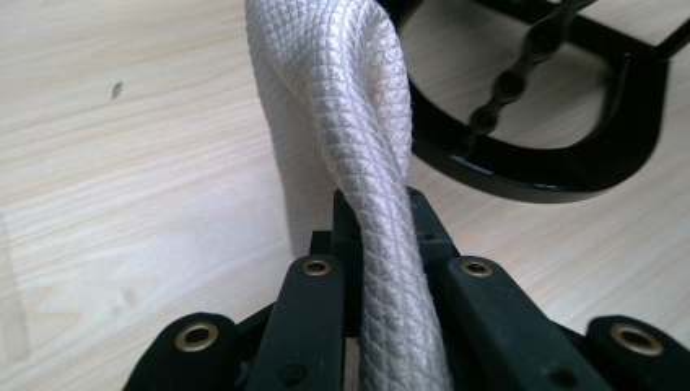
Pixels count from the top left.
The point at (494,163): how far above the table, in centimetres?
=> approximately 1.7 cm
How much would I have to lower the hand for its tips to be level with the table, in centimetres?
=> approximately 10.3 cm
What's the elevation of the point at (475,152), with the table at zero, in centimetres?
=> approximately 1.7 cm
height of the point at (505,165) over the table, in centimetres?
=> approximately 1.6 cm
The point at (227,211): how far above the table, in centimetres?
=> approximately 0.0 cm
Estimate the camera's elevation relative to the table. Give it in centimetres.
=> approximately 20.6 cm
